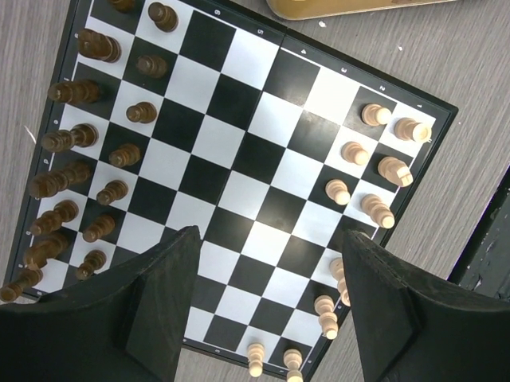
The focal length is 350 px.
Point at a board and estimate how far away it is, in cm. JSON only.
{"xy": [256, 158], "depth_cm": 26.4}
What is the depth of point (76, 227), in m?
0.275
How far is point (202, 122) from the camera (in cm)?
25.5
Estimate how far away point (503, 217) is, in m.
0.302
